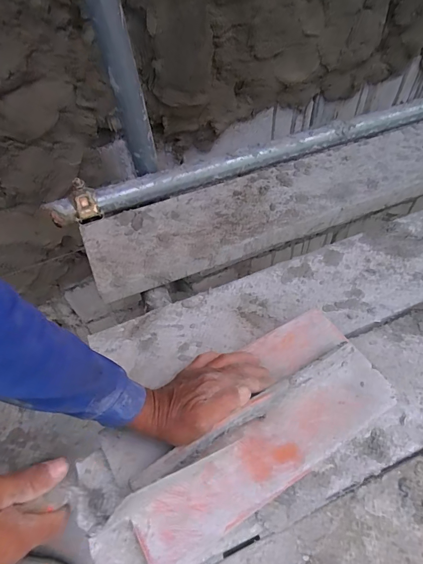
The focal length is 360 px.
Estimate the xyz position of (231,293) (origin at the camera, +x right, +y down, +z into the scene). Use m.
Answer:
(0.030, 0.017, 0.547)

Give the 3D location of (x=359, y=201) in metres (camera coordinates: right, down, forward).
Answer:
(0.261, -0.142, 0.638)

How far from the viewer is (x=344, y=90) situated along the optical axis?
2.989ft

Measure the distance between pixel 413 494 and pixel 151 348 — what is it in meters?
0.349

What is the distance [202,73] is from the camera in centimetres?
69.6

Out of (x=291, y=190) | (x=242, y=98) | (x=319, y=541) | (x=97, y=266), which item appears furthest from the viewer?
(x=242, y=98)

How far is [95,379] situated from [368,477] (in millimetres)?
313

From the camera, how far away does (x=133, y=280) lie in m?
0.564

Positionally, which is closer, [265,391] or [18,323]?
[18,323]

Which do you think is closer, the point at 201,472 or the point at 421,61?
the point at 201,472

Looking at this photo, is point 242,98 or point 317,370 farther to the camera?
point 242,98

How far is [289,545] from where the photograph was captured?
36.7 cm

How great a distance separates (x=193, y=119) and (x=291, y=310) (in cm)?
49.9

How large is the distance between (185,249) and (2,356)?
1.126 ft

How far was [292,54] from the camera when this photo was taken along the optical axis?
77.5cm

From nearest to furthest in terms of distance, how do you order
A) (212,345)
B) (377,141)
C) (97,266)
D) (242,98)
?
(212,345)
(97,266)
(377,141)
(242,98)

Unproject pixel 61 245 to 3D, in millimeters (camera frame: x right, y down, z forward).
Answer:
(-374, -91, 904)

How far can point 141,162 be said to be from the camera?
64.9 centimetres

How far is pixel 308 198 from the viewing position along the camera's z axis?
637mm

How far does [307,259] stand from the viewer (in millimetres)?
572

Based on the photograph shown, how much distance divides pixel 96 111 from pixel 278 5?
388mm

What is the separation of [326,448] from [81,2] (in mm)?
706

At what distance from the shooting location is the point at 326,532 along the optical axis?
37.3cm
